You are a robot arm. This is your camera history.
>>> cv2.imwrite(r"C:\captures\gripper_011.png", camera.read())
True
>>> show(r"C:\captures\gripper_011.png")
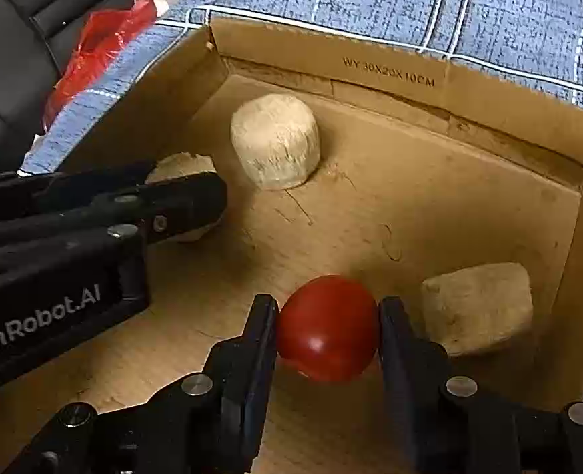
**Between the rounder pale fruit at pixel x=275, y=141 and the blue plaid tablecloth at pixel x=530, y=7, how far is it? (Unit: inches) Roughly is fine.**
7 inches.

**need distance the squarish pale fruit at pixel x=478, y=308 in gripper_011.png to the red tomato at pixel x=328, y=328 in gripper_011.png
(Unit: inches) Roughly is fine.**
2 inches.

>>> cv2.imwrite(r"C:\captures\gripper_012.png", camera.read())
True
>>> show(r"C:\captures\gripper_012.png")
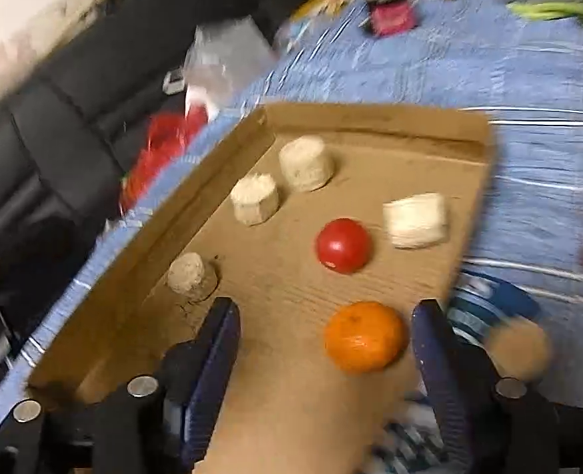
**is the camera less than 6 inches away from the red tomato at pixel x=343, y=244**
No.

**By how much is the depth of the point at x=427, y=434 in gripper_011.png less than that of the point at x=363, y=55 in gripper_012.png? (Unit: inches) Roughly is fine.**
13 inches.

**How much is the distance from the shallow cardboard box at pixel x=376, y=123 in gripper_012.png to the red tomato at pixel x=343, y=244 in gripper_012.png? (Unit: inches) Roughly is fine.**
4 inches.

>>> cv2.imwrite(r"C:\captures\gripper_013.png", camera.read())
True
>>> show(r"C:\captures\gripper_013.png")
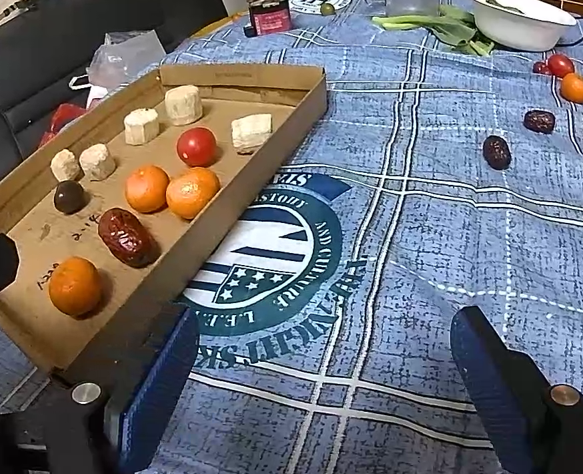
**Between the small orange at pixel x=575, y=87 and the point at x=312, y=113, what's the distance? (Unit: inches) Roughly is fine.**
10 inches.

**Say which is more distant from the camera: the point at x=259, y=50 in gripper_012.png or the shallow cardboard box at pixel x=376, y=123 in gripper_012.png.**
The point at x=259, y=50 in gripper_012.png.

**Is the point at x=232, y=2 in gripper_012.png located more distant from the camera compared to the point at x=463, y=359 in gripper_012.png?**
Yes.

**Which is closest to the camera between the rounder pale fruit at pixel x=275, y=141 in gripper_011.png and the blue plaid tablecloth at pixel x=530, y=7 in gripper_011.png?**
The rounder pale fruit.

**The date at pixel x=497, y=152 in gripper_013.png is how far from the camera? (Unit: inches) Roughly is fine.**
10 inches.

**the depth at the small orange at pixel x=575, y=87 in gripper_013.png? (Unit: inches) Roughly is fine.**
12 inches.

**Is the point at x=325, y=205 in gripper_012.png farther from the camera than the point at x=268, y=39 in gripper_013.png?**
No.

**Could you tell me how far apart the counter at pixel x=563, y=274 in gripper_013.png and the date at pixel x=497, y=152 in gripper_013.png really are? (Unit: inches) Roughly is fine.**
4 inches.

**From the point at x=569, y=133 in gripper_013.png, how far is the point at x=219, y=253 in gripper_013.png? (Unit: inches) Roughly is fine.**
12 inches.

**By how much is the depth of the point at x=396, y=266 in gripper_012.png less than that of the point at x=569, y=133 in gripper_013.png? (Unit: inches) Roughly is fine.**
2 inches.

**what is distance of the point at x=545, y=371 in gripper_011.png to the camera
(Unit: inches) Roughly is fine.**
4 inches.

